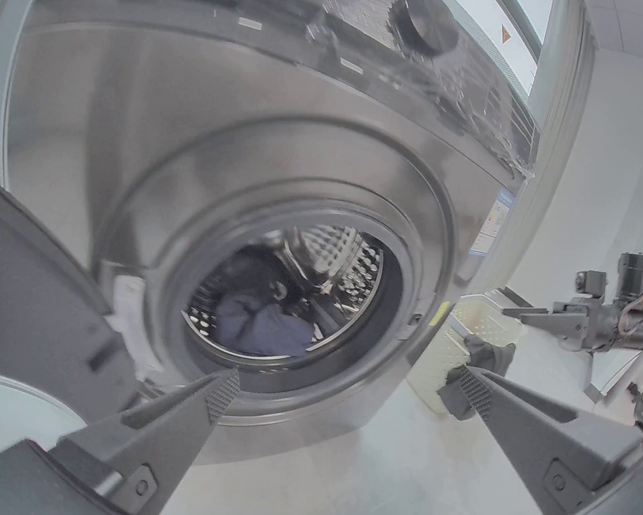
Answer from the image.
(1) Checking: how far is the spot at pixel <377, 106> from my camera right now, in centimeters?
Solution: approximately 16.0 centimeters
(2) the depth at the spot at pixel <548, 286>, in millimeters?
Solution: approximately 1598 millimeters
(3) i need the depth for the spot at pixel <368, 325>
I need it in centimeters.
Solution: approximately 39.1 centimeters
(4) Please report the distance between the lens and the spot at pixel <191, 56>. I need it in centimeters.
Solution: approximately 10.5 centimeters
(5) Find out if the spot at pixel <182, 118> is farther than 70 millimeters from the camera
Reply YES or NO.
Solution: YES
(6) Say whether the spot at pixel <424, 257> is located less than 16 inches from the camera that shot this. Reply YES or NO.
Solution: YES
